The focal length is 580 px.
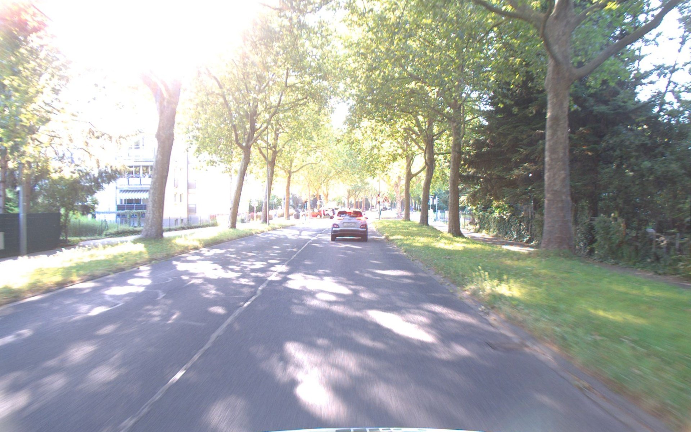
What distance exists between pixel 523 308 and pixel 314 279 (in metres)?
5.26

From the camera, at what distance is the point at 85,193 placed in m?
29.8

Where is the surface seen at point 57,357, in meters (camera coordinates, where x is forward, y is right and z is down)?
(5.88, -2.98, 1.40)

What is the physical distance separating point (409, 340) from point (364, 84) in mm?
26008

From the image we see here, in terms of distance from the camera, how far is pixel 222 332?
7.13 meters

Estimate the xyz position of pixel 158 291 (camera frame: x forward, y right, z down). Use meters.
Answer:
(10.55, -3.49, 1.37)

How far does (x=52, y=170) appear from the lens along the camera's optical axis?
29.9 meters

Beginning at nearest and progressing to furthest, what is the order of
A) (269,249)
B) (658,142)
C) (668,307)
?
(668,307)
(269,249)
(658,142)

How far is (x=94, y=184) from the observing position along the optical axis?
29.5m

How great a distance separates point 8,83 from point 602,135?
81.1 ft

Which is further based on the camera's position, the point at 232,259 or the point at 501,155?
the point at 501,155

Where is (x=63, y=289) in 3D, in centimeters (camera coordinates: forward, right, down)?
(1072, -531, 136)

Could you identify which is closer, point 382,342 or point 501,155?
point 382,342

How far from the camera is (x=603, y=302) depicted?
8.05 meters

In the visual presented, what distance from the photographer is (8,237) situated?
24530mm

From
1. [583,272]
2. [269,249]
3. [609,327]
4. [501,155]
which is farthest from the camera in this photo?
[501,155]

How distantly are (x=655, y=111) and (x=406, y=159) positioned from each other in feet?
122

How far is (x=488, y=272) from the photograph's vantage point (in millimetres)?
12152

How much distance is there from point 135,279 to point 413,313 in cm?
650

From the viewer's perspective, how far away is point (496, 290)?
9504mm

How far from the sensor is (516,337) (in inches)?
276

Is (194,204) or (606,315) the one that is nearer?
(606,315)

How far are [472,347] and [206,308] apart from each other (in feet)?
14.1
